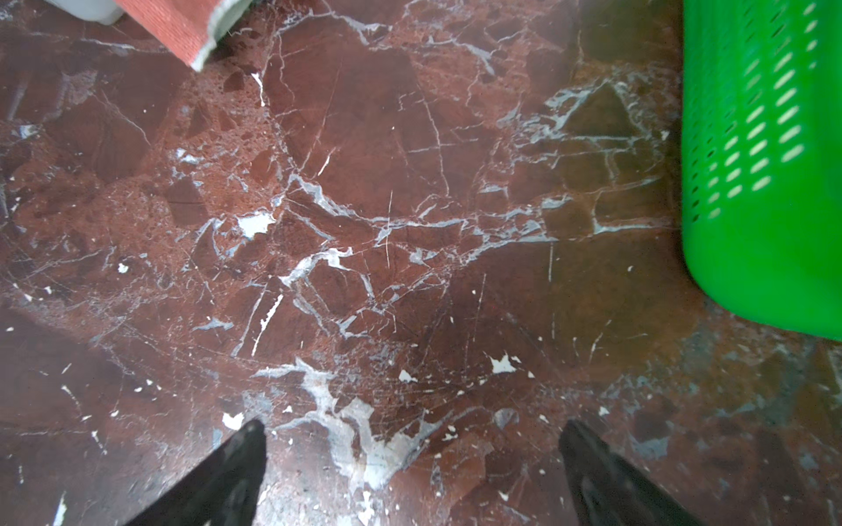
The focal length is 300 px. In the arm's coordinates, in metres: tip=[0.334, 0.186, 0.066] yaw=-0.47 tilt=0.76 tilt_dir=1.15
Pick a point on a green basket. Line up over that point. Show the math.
Green basket: at (761, 145)
Where the gripper would land: (411, 406)
Error right in the picture ≈ 0.137 m
Error up in the picture ≈ 0.095 m
Picture right, in the arm's axes = (cos(yaw), sin(yaw)) = (cos(-0.47), sin(-0.47)) = (0.892, -0.453)
Picture up, in the arm's axes = (-sin(yaw), cos(yaw)) = (0.453, 0.892)
Move = error right * picture right + error up * picture up = 0.137 * (0.892, -0.453) + 0.095 * (0.453, 0.892) = (0.165, 0.023) m
Target = tip + move = (0.334, 0.186) + (0.165, 0.023) = (0.499, 0.209) m
Distance to move = sqrt(0.165^2 + 0.023^2) = 0.167 m
Lined up already (within 0.02 m)? 0.167 >= 0.02, so no
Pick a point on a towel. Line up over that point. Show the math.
Towel: at (188, 24)
Where the gripper would land: (411, 406)
Error right in the picture ≈ -0.139 m
Error up in the picture ≈ 0.211 m
Picture right, in the arm's axes = (cos(yaw), sin(yaw)) = (cos(-0.47), sin(-0.47)) = (0.892, -0.453)
Picture up, in the arm's axes = (-sin(yaw), cos(yaw)) = (0.453, 0.892)
Move = error right * picture right + error up * picture up = -0.139 * (0.892, -0.453) + 0.211 * (0.453, 0.892) = (-0.028, 0.251) m
Target = tip + move = (0.334, 0.186) + (-0.028, 0.251) = (0.306, 0.437) m
Distance to move = sqrt((-0.028)^2 + 0.251^2) = 0.253 m
Lined up already (within 0.02 m)? 0.253 >= 0.02, so no
